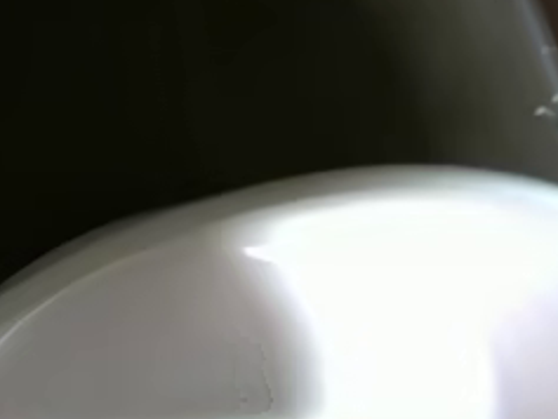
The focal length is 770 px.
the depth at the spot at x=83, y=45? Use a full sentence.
The z-distance from the camera to the spot at x=83, y=45 is 9cm.
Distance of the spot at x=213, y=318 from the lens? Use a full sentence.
Looking through the camera, the spot at x=213, y=318 is about 10cm away.
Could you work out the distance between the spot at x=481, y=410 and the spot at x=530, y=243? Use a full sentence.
A string stretched from the spot at x=481, y=410 to the spot at x=530, y=243 would measure 3cm.
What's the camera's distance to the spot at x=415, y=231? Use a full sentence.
In this image, the depth of the spot at x=415, y=231 is roughly 11cm.
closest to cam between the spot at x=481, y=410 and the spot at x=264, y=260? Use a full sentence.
Checking the spot at x=481, y=410 against the spot at x=264, y=260, the one with less depth is the spot at x=264, y=260.
